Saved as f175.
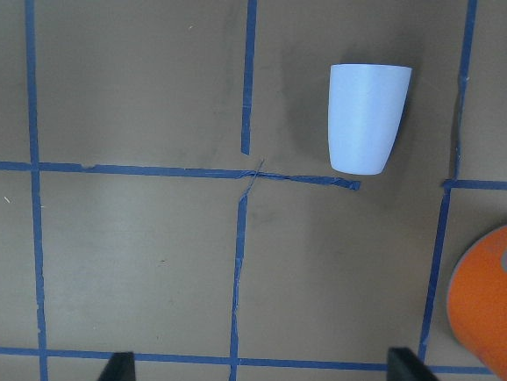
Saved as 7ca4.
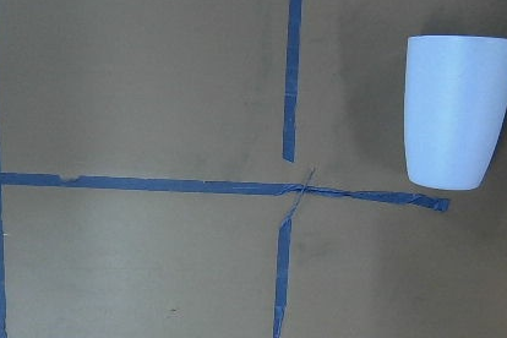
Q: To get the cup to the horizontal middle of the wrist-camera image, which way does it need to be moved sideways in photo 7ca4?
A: Left.
